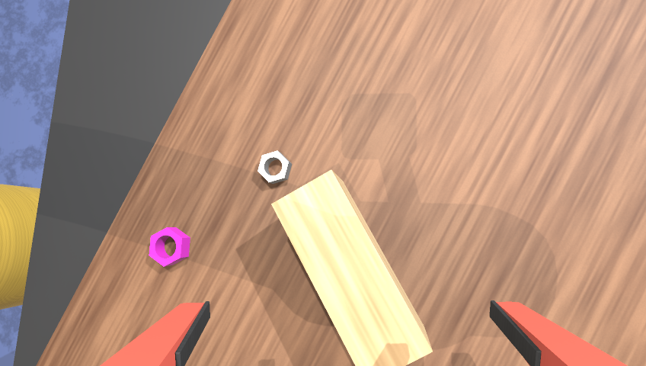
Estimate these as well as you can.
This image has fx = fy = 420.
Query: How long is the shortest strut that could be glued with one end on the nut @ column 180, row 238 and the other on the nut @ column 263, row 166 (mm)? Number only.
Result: 57
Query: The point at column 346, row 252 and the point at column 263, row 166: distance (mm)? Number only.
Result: 77
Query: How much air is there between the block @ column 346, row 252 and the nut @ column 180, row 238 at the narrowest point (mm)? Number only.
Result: 64
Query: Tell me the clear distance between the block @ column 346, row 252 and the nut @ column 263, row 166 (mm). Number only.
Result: 16
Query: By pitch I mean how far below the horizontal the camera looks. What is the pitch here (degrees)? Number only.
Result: 79
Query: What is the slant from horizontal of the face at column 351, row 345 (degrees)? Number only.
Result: 0
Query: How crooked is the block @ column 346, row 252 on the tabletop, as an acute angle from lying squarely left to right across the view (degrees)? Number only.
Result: 61
